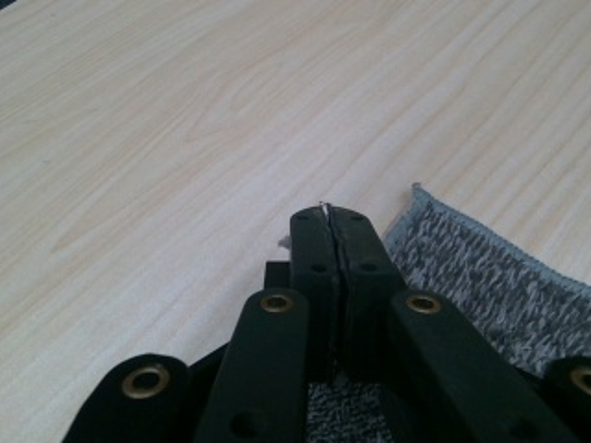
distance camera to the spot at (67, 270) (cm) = 16.2
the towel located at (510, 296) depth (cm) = 13.8
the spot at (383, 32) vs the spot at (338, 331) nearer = spot at (338, 331)
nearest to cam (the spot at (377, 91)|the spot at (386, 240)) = spot at (386, 240)
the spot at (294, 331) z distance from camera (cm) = 6.6
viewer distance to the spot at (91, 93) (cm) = 20.6
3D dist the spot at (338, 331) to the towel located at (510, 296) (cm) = 8.3
